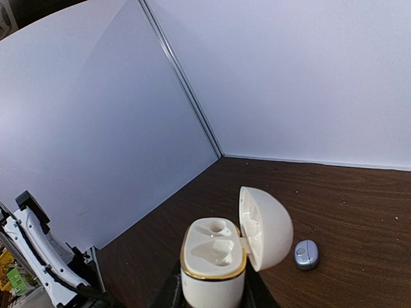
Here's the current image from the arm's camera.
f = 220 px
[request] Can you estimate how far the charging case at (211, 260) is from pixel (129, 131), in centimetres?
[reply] 84.4 centimetres
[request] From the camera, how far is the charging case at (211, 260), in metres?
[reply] 0.071 metres
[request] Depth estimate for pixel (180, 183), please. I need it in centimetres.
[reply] 97.8 centimetres
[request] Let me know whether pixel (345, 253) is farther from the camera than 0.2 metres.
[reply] yes
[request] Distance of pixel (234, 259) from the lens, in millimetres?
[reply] 70 millimetres
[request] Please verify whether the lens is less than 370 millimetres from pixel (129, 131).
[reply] no
